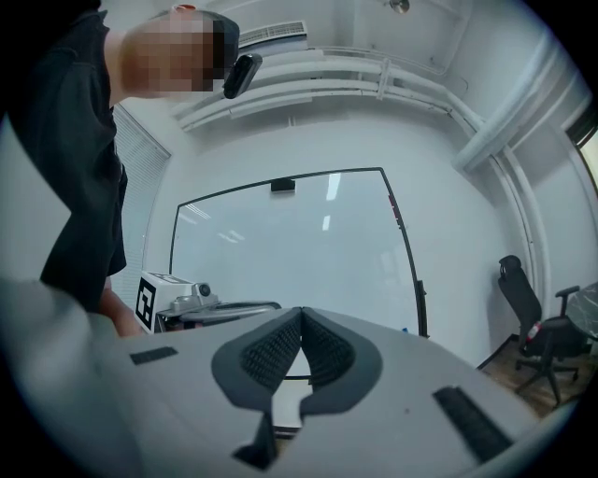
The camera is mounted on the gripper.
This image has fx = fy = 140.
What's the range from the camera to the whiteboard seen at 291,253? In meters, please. around 0.566 m
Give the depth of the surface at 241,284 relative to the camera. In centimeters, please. around 55.1 cm
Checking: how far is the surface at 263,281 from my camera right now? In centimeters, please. around 54.6 cm
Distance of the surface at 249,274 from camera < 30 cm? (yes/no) no
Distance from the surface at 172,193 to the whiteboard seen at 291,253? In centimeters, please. around 115.2 cm
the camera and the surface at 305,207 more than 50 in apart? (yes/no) no
